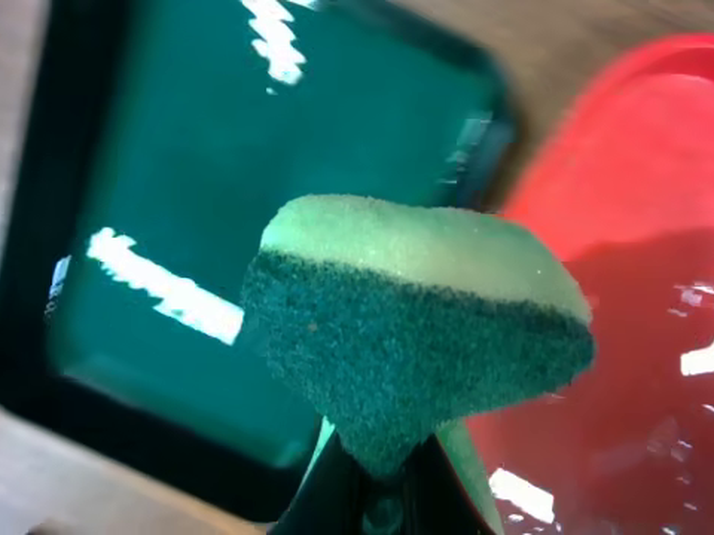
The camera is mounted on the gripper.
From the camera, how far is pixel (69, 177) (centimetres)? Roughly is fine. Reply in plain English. The z-distance from the camera to pixel (69, 177) is 25cm.
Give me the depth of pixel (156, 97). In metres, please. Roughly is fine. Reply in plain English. From the viewpoint of this photo, pixel (156, 97) is 0.24m away.
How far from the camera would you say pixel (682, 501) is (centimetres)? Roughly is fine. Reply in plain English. Measured from the camera, pixel (682, 501) is 27cm away.
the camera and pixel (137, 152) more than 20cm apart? yes
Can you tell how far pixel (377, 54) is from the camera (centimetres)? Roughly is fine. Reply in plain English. The distance between the lens and pixel (377, 54) is 22cm.
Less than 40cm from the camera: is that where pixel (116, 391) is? yes
